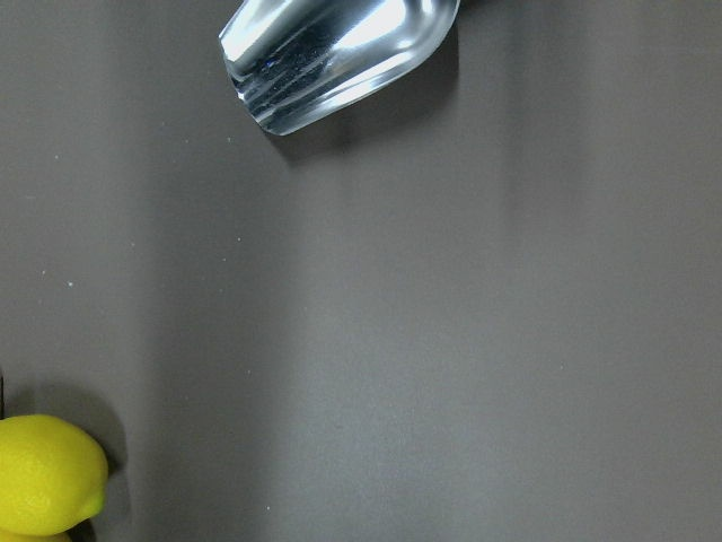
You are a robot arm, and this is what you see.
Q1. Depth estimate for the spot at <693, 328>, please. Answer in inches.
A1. 12.6in

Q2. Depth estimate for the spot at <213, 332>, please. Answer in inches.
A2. 13.6in

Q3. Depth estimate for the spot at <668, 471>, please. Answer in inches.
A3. 13.0in

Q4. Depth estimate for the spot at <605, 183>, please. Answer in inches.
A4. 12.5in

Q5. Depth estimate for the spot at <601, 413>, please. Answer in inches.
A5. 13.0in

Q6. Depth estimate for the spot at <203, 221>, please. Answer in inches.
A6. 13.3in

